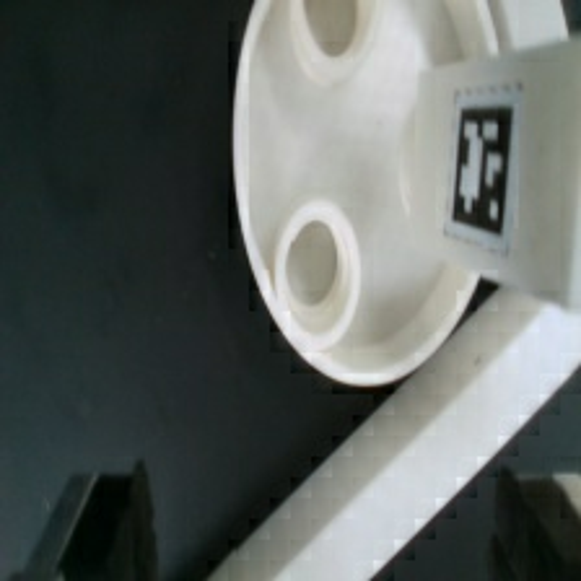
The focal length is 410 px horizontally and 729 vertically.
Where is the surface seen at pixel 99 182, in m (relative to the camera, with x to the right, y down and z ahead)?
(-0.081, -0.024, 0.170)

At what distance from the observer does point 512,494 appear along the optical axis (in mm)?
78

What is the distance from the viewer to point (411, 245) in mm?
172

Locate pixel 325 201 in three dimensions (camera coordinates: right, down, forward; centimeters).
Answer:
(1.2, -1.9, 16.6)

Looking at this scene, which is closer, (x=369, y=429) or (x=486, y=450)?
(x=486, y=450)

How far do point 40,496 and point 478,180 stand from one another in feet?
0.62

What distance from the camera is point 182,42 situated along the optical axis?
0.17 metres

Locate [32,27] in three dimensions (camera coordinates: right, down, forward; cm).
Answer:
(-10.4, -5.8, 16.3)

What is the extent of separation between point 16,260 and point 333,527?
14.3 centimetres

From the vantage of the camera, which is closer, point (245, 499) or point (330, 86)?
point (330, 86)

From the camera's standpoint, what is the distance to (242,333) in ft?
0.60

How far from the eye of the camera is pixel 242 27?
0.17 meters

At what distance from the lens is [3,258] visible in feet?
0.56

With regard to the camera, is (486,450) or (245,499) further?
(245,499)

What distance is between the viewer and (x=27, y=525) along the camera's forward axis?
0.18m

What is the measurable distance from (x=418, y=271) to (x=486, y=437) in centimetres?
4.5

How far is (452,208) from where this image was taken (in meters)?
0.14

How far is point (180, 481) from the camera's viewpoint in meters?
0.18

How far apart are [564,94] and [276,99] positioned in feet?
0.33

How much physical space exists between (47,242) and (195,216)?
60mm

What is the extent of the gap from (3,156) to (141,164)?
54 millimetres
